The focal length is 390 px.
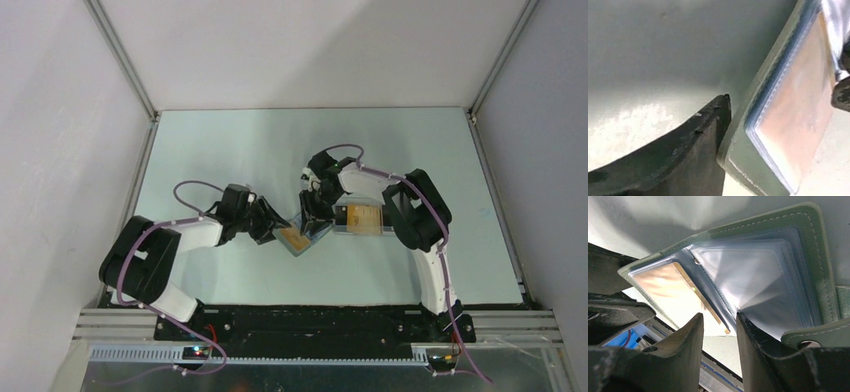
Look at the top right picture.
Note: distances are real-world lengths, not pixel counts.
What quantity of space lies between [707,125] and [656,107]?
0.03 m

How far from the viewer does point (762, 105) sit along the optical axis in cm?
16.0

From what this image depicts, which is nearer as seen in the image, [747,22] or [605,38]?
[605,38]

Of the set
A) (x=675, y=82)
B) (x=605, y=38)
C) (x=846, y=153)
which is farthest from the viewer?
(x=846, y=153)

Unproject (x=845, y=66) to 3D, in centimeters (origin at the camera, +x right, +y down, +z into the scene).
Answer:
(6.7, -1.7, 20.0)

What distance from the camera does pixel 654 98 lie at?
140 millimetres

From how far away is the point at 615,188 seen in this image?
0.07 m

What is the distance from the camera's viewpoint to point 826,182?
12.68 inches

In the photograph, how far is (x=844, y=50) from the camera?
19.4 cm

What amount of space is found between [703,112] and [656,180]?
0.171 ft

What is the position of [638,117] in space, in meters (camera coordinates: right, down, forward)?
(-0.026, 0.006, 0.140)

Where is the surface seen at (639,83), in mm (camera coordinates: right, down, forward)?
(-24, -5, 132)

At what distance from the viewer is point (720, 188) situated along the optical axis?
135mm

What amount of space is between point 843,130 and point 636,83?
0.636ft

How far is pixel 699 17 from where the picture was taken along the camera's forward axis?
13.1cm

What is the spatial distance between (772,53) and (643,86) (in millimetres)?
54

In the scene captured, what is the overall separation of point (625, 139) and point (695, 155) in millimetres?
52

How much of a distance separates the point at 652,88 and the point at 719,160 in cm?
3.3

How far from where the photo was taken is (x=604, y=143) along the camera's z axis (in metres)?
0.14

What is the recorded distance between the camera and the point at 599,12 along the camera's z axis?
109mm

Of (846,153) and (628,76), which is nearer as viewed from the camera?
(628,76)

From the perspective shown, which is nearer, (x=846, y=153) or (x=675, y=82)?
(x=675, y=82)

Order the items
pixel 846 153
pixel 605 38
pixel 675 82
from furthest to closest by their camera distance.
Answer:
pixel 846 153
pixel 675 82
pixel 605 38
